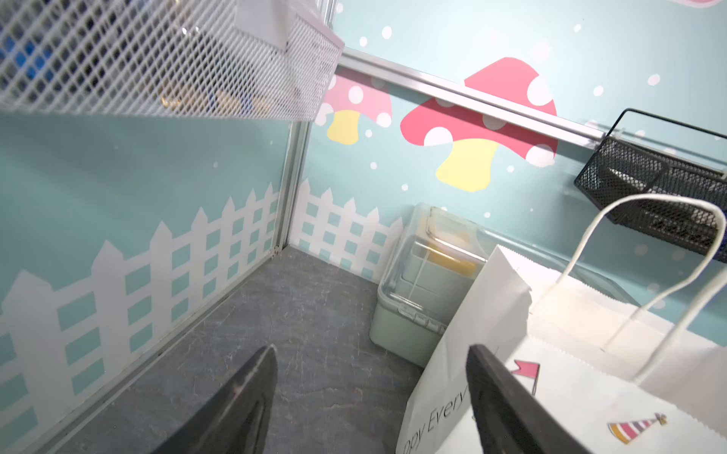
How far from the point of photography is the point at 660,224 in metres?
0.31

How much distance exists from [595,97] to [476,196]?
0.794 feet

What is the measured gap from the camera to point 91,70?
11.3 cm

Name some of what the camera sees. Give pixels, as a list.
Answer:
- mesh basket (156, 62)

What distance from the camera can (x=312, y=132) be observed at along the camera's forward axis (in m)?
0.56

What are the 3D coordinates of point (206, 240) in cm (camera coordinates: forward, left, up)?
(41.4, 26.1, -3.0)

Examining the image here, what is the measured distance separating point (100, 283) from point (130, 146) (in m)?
0.15

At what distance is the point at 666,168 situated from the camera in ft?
1.02

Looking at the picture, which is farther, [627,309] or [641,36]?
[641,36]

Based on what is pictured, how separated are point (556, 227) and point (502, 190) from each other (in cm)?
12.7

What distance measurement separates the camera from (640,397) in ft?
0.46

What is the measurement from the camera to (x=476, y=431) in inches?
7.16

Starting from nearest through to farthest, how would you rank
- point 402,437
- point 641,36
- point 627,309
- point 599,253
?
point 627,309 < point 402,437 < point 641,36 < point 599,253

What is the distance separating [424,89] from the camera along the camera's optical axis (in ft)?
1.53

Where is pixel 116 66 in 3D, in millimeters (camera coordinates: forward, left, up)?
(117, 115, 66)

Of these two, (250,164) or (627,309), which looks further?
(250,164)

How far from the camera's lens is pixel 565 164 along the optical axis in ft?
1.55

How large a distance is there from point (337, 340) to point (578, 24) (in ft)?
2.08
